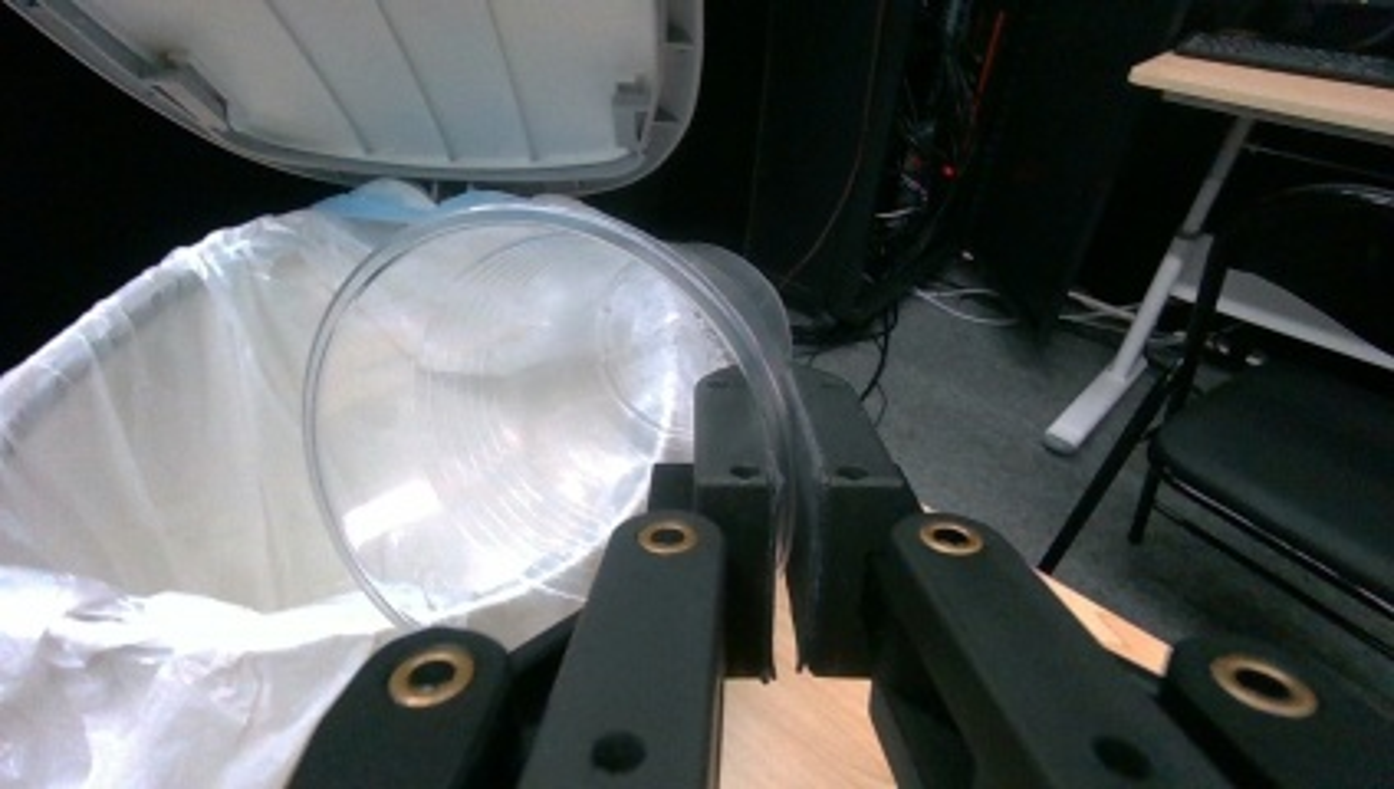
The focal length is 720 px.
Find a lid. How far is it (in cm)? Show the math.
Position in the image: (521, 93)
Endpoints: (136, 96), (695, 96)
Size in pixels = 695 - 136 = 559 px
True size ≈ 18.8 cm
Distance = focal length × true size / size in pixels = 720 × 18.8 / 559 = 24.2 cm
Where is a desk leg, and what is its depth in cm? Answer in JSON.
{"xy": [1099, 396], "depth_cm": 163.0}
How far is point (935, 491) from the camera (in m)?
1.43
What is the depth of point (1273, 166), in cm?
140.5
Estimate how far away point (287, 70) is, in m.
0.24
